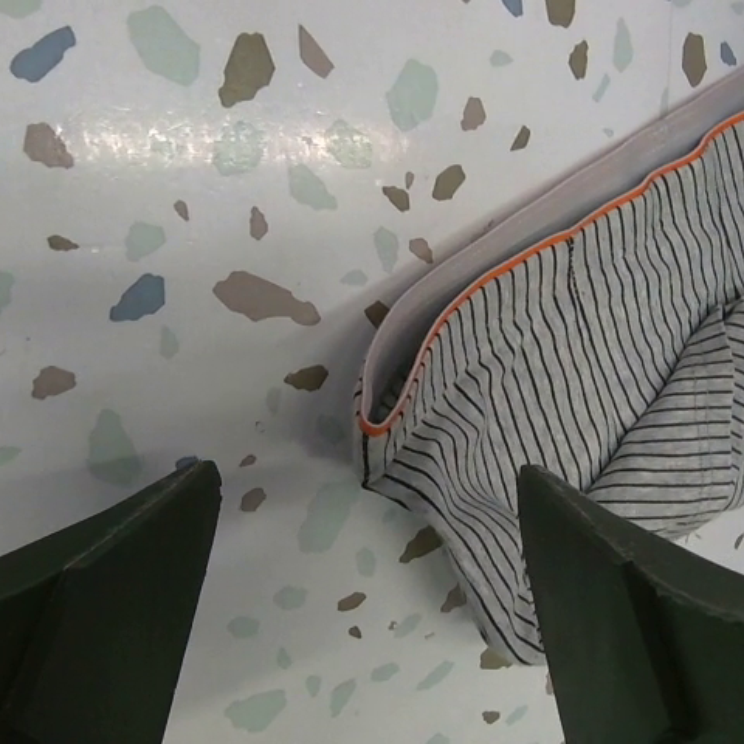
Query: How far must you still advance to be level with the striped fabric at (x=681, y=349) in cm?
Result: around 10.4 centimeters
Query: sideways offset the striped fabric vs gripper
In cm, please.
Result: right: 13.2 centimeters
